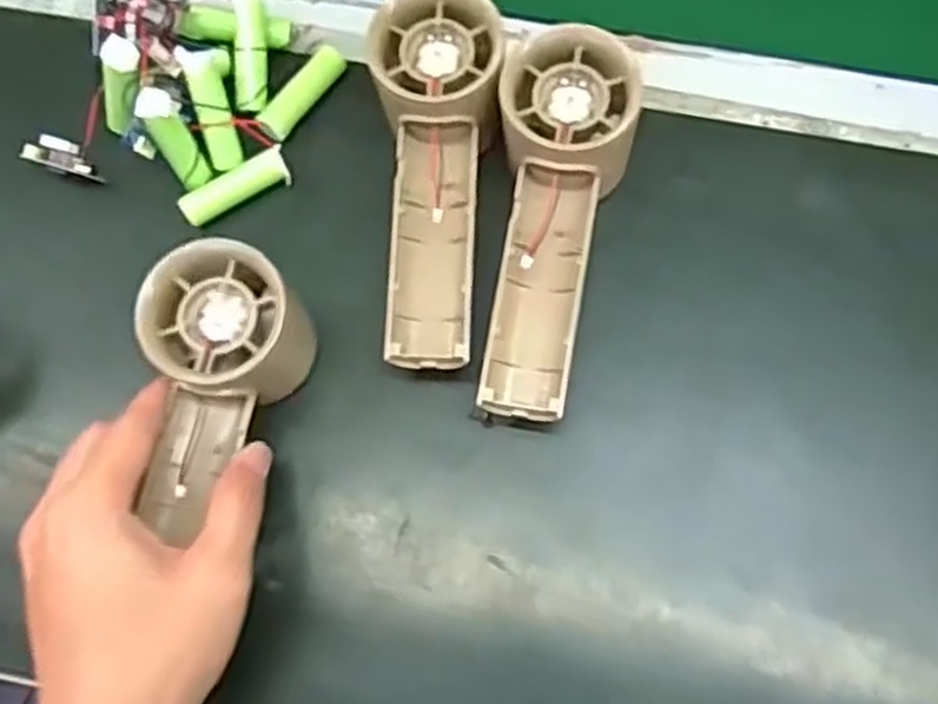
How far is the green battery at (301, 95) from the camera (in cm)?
40.8
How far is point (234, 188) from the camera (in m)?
0.390
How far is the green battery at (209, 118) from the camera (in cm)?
38.6
